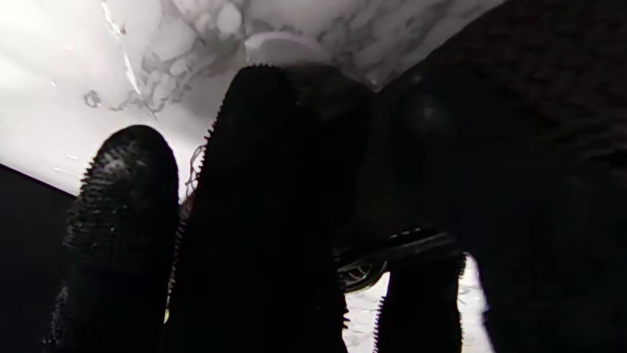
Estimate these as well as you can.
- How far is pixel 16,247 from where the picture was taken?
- I'd say 158 millimeters.
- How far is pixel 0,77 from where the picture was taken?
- I'd say 118 millimeters.
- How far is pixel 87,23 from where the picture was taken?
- I'd say 101 millimeters.
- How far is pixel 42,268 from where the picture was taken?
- I'd say 164 millimeters.
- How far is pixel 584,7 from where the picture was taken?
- I'd say 89 millimeters.
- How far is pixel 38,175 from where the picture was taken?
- I'd say 166 millimeters.
